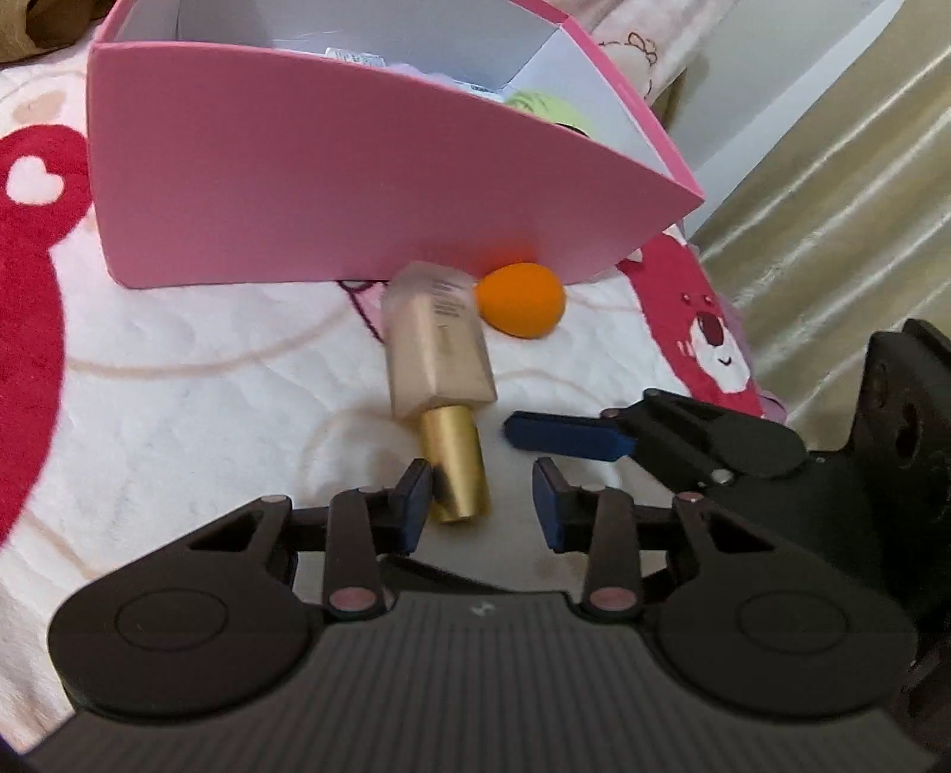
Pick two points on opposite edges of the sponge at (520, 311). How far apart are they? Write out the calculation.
True size ≈ 4.0 cm
Endpoints: (520, 263), (520, 338)
Apparent size = 338 - 263 = 75 px
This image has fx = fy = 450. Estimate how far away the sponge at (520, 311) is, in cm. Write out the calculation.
Depth = focal length * true size / apparent size = 450 * 4.0 / 75 = 24.0 cm
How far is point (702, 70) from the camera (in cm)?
58.6
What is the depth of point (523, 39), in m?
0.286
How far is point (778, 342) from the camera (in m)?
0.635
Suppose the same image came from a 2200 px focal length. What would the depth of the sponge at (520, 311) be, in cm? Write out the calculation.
Depth = focal length * true size / apparent size = 2200 * 4.0 / 75 = 117.3 cm
